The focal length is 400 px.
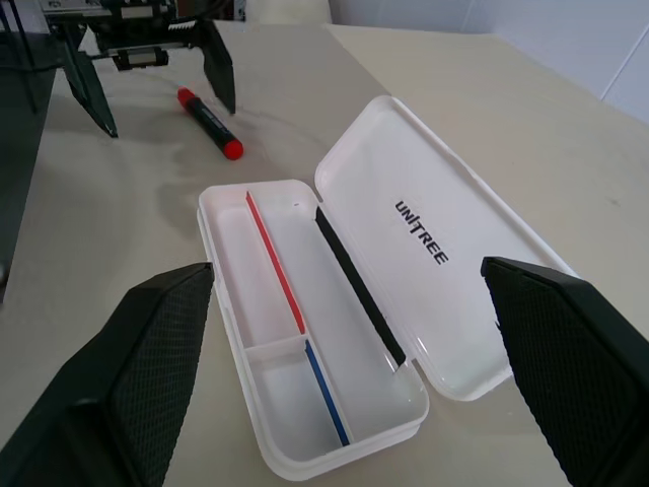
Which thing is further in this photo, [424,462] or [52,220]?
[52,220]

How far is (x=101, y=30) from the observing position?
27.3cm

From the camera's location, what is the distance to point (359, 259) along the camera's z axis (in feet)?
0.94

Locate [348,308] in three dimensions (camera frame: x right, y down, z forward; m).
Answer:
(0.019, 0.045, 0.271)

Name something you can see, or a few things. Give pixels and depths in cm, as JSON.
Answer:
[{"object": "red marker", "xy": [209, 122], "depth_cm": 38.7}]

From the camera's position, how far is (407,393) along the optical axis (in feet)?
0.75

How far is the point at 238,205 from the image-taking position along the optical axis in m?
0.32

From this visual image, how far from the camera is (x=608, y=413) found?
60 millimetres

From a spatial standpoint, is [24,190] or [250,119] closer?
[24,190]

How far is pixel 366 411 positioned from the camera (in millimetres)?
218

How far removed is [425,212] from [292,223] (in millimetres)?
109

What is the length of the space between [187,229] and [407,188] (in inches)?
6.61

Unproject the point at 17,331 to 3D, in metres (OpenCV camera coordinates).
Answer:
(-0.176, 0.052, 0.231)

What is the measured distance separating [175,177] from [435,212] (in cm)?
22.7

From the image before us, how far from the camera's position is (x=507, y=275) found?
9.2 centimetres

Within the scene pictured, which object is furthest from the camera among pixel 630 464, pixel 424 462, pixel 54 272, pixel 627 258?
pixel 627 258

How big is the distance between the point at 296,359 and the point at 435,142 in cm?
16.4

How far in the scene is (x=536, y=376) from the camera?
7.8 centimetres
